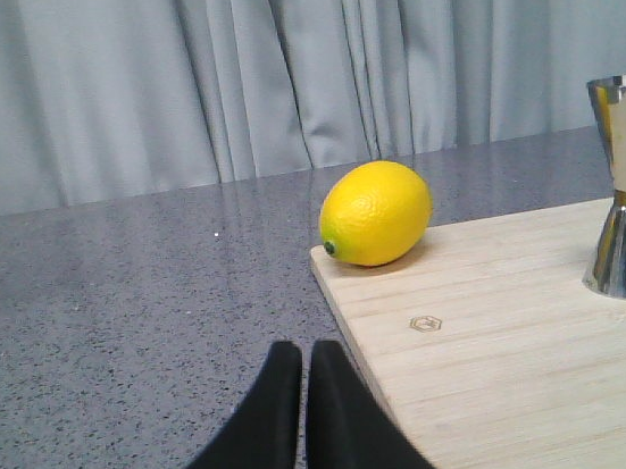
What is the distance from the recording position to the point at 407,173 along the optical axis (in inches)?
14.64

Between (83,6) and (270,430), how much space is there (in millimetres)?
675

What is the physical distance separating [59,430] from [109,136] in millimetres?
478

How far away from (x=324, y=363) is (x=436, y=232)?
1.132 ft

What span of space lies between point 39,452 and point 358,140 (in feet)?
1.828

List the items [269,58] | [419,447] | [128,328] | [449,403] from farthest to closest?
[269,58], [128,328], [449,403], [419,447]

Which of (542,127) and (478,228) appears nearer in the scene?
(478,228)

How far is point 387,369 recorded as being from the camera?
0.270 m

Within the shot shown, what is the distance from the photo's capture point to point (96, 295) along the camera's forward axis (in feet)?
1.415

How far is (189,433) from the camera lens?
0.886 feet

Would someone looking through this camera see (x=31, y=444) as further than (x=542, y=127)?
No

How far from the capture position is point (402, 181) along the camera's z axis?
363mm

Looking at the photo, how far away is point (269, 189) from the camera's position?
2.201 ft

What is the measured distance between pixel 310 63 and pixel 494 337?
499 mm

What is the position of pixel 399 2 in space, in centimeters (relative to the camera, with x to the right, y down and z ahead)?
(11.1, -29.7, 71.6)

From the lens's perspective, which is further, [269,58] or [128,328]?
[269,58]

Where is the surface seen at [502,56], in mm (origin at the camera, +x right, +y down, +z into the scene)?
(250, -236, 742)

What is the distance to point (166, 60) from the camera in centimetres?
66.0

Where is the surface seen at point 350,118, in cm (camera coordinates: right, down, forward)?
(4.9, -15.1, 72.4)

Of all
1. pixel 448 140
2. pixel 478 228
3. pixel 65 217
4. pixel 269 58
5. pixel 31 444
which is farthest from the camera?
pixel 448 140

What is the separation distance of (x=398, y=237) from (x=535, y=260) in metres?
0.093

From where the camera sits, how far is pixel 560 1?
76.8cm

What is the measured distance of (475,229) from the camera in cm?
43.0
